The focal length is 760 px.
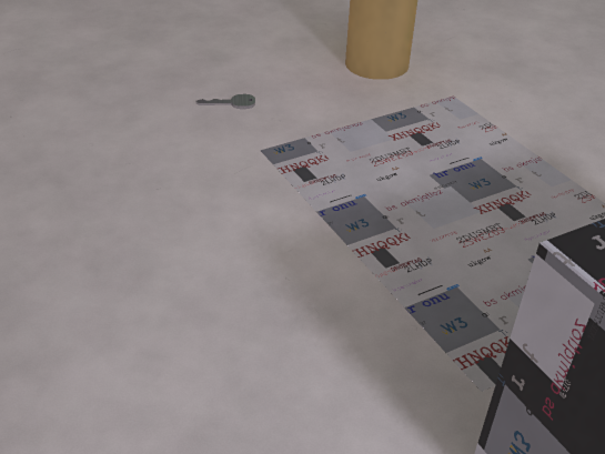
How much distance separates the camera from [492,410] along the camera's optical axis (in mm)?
384

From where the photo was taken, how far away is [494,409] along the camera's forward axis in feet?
1.25

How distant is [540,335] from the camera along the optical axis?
0.33 meters

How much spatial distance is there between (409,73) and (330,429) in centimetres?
44.6

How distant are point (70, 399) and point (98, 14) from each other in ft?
1.83

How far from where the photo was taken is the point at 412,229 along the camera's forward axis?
1.905ft

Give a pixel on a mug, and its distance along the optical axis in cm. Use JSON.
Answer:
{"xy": [382, 19], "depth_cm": 72.6}

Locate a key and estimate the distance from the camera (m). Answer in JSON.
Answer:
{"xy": [234, 101], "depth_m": 0.718}

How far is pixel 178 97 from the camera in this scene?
0.73 m

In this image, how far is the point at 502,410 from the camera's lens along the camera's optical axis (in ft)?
1.24

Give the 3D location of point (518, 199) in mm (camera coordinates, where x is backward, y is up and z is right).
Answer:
(-615, 22, 173)

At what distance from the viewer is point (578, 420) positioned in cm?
32.7

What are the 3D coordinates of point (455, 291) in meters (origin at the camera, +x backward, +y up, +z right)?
(-0.529, -0.045, 0.106)

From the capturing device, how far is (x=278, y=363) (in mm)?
472
